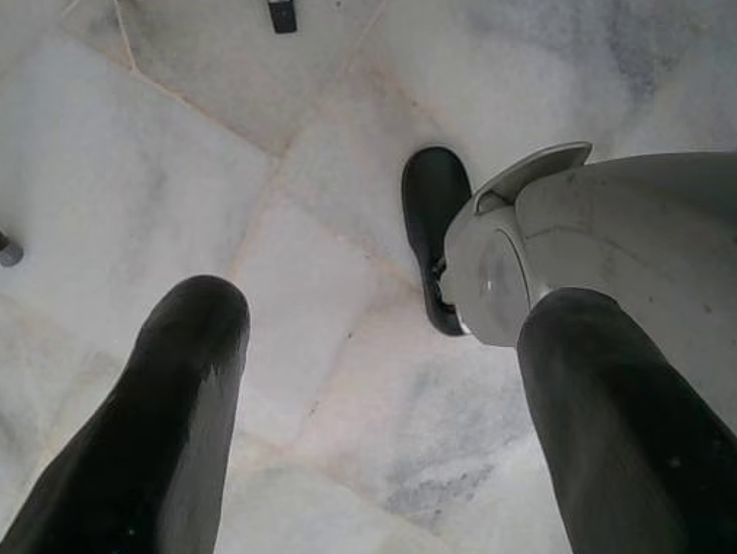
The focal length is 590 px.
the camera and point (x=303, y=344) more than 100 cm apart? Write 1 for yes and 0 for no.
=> 0
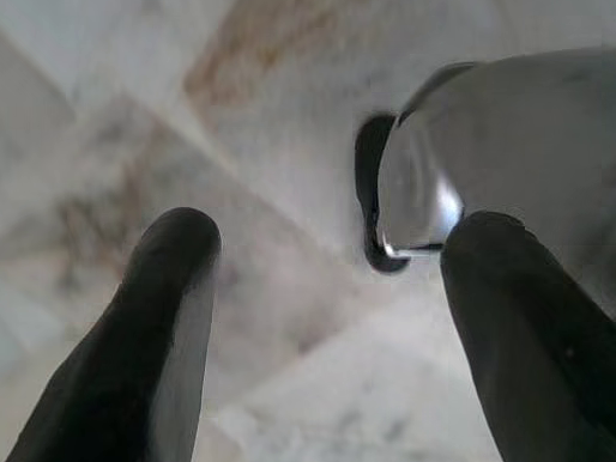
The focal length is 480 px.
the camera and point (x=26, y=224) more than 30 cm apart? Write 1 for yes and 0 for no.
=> 1
